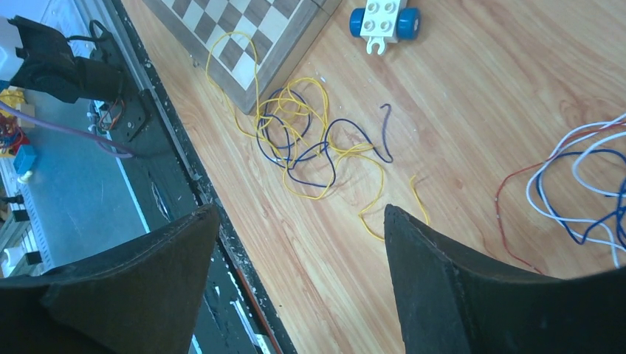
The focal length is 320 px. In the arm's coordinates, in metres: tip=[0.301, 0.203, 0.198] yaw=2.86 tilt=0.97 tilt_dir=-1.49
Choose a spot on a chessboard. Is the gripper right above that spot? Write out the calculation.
Chessboard: at (283, 23)
Spot straight below the gripper: (392, 192)
Error right in the image ≈ -0.108 m
Error up in the image ≈ 0.182 m
Image right, in the arm's axes = (cos(yaw), sin(yaw)) = (cos(2.86), sin(2.86)) = (-0.961, 0.278)
Image up, in the arm's axes = (-sin(yaw), cos(yaw)) = (-0.278, -0.961)
Move = error right * image right + error up * image up = -0.108 * (-0.961, 0.278) + 0.182 * (-0.278, -0.961) = (0.053, -0.205) m
Target = tip + move = (0.301, 0.203) + (0.053, -0.205) = (0.354, -0.002) m
Distance to move = sqrt(0.053^2 + (-0.205)^2) = 0.212 m
Lined up (within 0.02 m)? 0.212 >= 0.02, so no
